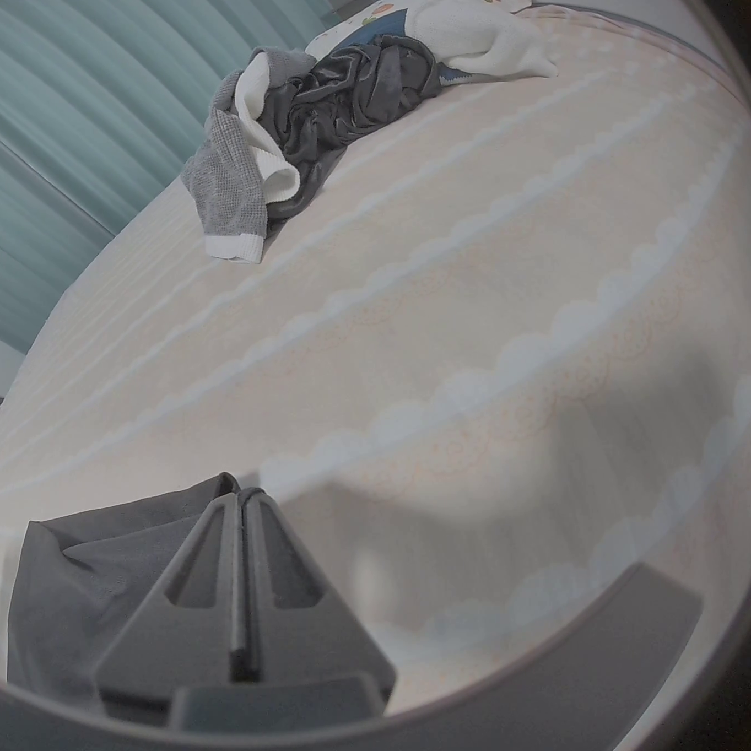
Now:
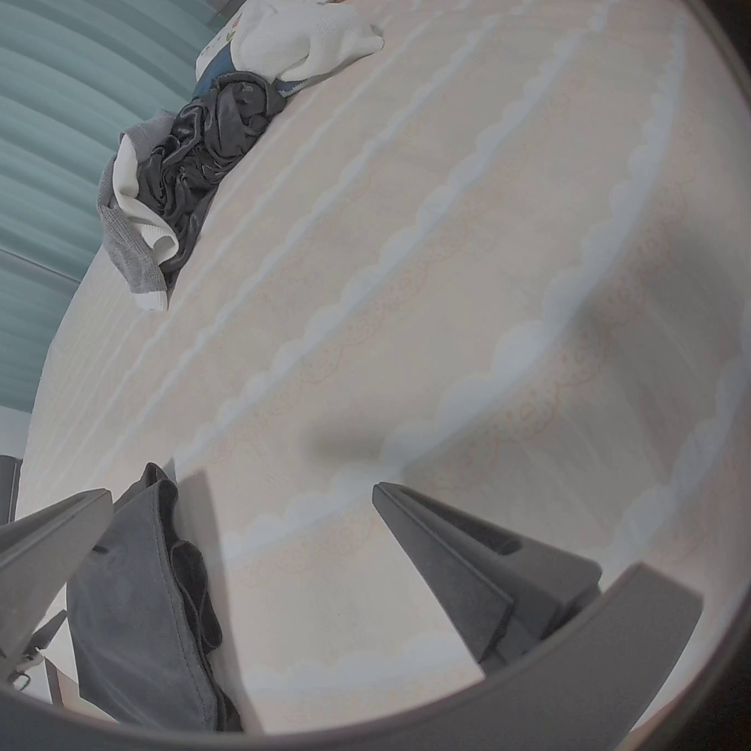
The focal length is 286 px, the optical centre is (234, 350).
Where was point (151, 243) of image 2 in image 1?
[266, 174]
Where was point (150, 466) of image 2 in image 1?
[223, 477]
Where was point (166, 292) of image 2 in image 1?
[264, 240]
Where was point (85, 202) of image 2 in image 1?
[146, 157]
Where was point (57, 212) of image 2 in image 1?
[113, 158]
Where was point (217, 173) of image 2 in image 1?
[351, 132]
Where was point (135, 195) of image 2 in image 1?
[257, 116]
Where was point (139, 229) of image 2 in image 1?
[254, 153]
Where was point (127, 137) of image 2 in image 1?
[263, 54]
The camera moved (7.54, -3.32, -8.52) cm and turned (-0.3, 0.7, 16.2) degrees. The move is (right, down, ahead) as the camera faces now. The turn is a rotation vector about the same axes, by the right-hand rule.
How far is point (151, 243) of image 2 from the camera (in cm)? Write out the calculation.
Match in image 1: (266, 174)
Lens distortion: too large to triangulate
Depth by eye ≈ 30.4 cm
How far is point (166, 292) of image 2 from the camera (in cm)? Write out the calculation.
Match in image 1: (264, 240)
Lens distortion: small
Without the rotation = (264, 240) rotated by (0.3, -0.7, -16.2) degrees = (228, 235)
Disparity in x = 228 − 166 = 62 px
Pixels from centre = 228 − 234 = -6 px
Depth = (focal length × move right − pixels from centre × move ahead) ÷ disparity = (286 × 7.54 − (-6) × (-8.52)) ÷ 62 = (2156.44 − 51.12) ÷ 62 = 2105.32 ÷ 62 = 34.0 cm
